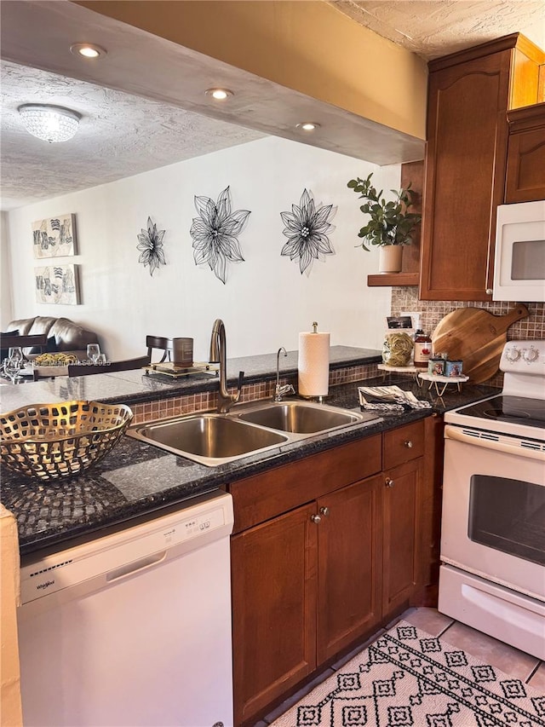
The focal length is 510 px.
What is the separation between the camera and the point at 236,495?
1457mm

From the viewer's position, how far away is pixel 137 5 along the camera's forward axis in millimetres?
1386

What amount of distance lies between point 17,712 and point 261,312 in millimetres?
3090

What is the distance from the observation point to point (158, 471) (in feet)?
4.63

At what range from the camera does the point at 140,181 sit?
486 centimetres

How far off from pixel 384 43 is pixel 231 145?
6.12 feet

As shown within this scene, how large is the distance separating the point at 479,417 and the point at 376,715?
3.70 feet

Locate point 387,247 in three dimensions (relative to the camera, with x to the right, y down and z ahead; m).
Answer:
(0.62, -0.62, 2.74)

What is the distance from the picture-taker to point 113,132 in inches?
143

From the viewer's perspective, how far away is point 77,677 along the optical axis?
1.13 meters

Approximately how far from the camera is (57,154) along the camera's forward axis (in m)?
4.27

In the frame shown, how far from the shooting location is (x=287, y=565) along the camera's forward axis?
5.36 feet

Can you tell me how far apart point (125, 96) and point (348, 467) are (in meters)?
2.43

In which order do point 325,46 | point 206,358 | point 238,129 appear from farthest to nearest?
point 206,358
point 238,129
point 325,46

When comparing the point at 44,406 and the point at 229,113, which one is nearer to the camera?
the point at 44,406

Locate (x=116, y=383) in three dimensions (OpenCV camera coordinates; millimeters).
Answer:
(-629, 79, 2055)

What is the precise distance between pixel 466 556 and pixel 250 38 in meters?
2.09

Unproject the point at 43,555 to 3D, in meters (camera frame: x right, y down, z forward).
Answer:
(-0.48, 0.41, 1.08)

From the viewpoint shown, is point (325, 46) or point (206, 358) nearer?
point (325, 46)

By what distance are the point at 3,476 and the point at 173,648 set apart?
628 millimetres

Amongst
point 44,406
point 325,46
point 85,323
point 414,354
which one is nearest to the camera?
point 44,406

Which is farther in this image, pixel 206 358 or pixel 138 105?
pixel 206 358

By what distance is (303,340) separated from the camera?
2.31m
